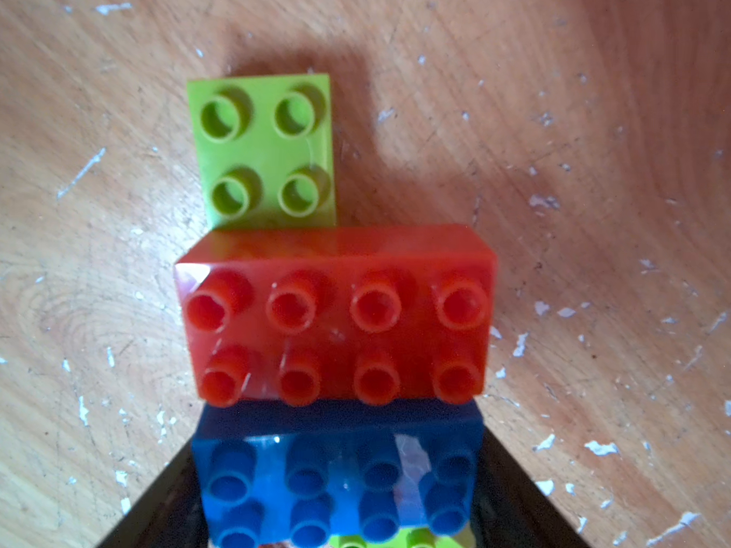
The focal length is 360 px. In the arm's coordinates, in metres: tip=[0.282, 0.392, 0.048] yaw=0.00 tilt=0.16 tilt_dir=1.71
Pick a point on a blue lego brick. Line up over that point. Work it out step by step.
Blue lego brick: pixel (288, 495)
Where the gripper would land: (346, 446)
Error right in the picture ≈ -0.012 m
Error up in the picture ≈ 0.005 m, ignoring height (the point only appears below the landing spot because of the viewpoint)
Picture right, in the arm's axes = (cos(yaw), sin(yaw)) = (cos(0.00), sin(0.00)) = (1.000, 0.000)
Picture up, in the arm's axes = (-sin(yaw), cos(yaw)) = (0.000, 1.000)
Move = error right × picture right + error up × picture up = -0.012 × (1.000, 0.000) + 0.005 × (0.000, 1.000) = (-0.012, 0.005) m
Goal = tip + move = (0.282, 0.392) + (-0.012, 0.005) = (0.270, 0.397) m
Distance to move = √((-0.012)² + 0.005²) = 0.013 m
Already lined up (within 0.02 m)? 0.013 < 0.02, so yes
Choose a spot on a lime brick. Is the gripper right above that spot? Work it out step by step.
Lime brick: pixel (263, 120)
Where the gripper would land: (346, 446)
Error right in the picture ≈ -0.019 m
Error up in the picture ≈ 0.077 m
Picture right, in the arm's axes = (cos(yaw), sin(yaw)) = (cos(0.00), sin(0.00)) = (1.000, 0.000)
Picture up, in the arm's axes = (-sin(yaw), cos(yaw)) = (0.000, 1.000)
Move = error right × picture right + error up × picture up = -0.019 × (1.000, 0.000) + 0.077 × (0.000, 1.000) = (-0.019, 0.077) m
Goal = tip + move = (0.282, 0.392) + (-0.019, 0.077) = (0.263, 0.469) m
Distance to move = √((-0.019)² + 0.077²) = 0.079 m
Lined up (within 0.02 m)? 0.079 ≥ 0.02, so no
